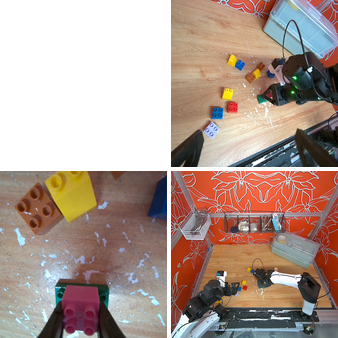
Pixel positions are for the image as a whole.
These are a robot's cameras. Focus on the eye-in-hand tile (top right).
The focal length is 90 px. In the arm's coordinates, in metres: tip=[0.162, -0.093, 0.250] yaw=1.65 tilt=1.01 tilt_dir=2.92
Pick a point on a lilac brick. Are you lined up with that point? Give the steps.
Lilac brick: at (211, 130)
Spot straight below the gripper: (216, 132)
Gap right in the picture ≈ -0.014 m
Gap up in the picture ≈ 0.007 m
Picture right, in the arm's axes = (cos(yaw), sin(yaw)) = (cos(1.65), sin(1.65)) = (-0.079, 0.997)
Picture up, in the arm's axes = (-sin(yaw), cos(yaw)) = (-0.997, -0.079)
Move = gap right * picture right + gap up * picture up = -0.014 * (-0.079, 0.997) + 0.007 * (-0.997, -0.079) = (-0.006, -0.015) m
Goal = tip + move = (0.162, -0.093) + (-0.006, -0.015) = (0.156, -0.108) m
Distance to move = sqrt((-0.006)^2 + (-0.015)^2) = 0.016 m
Lined up (within 0.02 m)? 0.016 < 0.02, so yes
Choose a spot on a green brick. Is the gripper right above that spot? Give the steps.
Green brick: at (260, 99)
Spot straight below the gripper: (216, 132)
Gap right in the picture ≈ 0.163 m
Gap up in the picture ≈ 0.116 m
Picture right, in the arm's axes = (cos(yaw), sin(yaw)) = (cos(1.65), sin(1.65)) = (-0.079, 0.997)
Picture up, in the arm's axes = (-sin(yaw), cos(yaw)) = (-0.997, -0.079)
Move = gap right * picture right + gap up * picture up = 0.163 * (-0.079, 0.997) + 0.116 * (-0.997, -0.079) = (-0.129, 0.153) m
Goal = tip + move = (0.162, -0.093) + (-0.129, 0.153) = (0.033, 0.060) m
Distance to move = sqrt((-0.129)^2 + 0.153^2) = 0.200 m
Lined up (within 0.02 m)? 0.200 >= 0.02, so no
